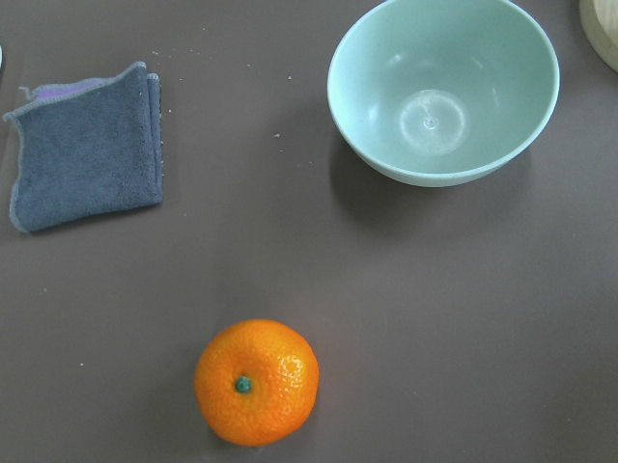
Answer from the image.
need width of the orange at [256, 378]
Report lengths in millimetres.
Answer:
69
